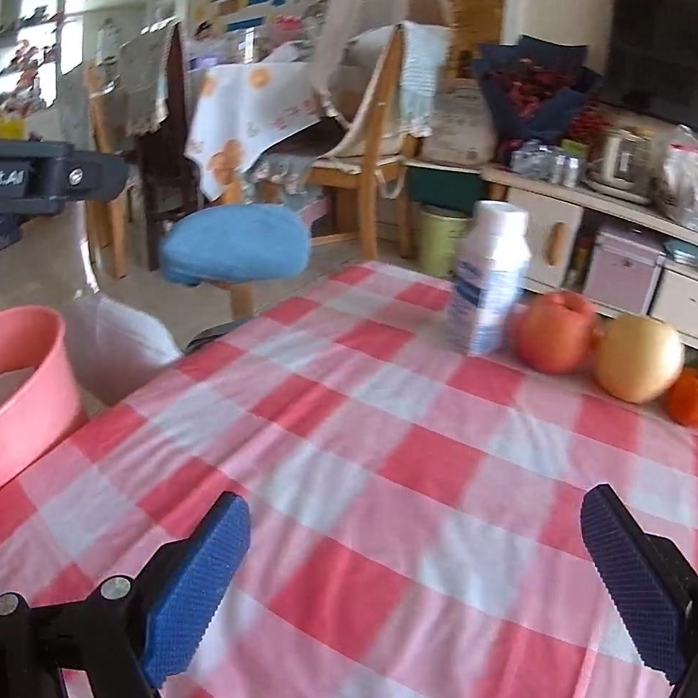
The depth of the red-and-white checked cloth is 7.1 inches.
A grasp on the white bottle requires a jaw opening of about 2.4 inches.
The 3D distance between the fruit near (556, 329) and the white bottle near (495, 254) comes to 3.2 inches.
